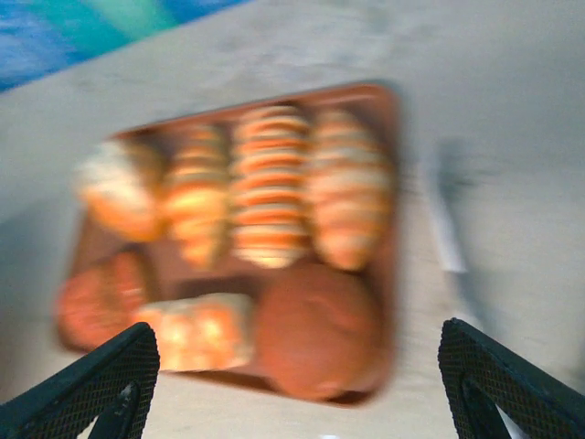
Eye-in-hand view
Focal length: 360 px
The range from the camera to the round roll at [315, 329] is 0.238 m.
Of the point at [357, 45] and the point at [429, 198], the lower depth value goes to the point at [429, 198].
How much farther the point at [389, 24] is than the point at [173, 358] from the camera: 0.060 m.
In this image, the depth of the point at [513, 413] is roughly 0.067 m.
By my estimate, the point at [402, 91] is 0.320 m from the camera.
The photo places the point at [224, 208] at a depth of 0.327 m.
